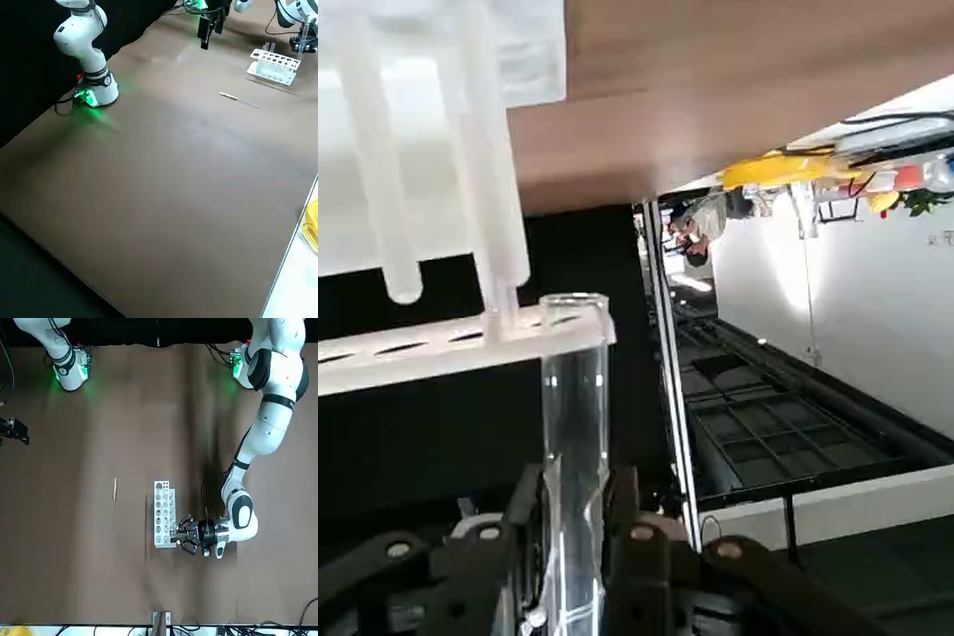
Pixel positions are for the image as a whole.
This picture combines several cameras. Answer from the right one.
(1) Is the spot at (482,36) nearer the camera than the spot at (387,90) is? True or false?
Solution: True.
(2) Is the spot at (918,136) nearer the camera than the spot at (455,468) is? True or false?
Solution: True.
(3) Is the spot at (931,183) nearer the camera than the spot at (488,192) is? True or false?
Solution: False.
